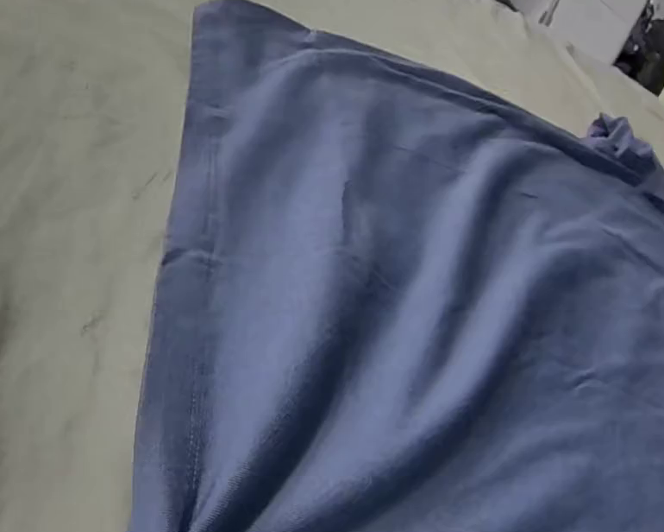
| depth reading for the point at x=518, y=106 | 0.481 m |
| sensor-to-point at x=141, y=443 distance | 0.141 m |
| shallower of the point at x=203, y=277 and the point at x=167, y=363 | The point at x=167, y=363 |
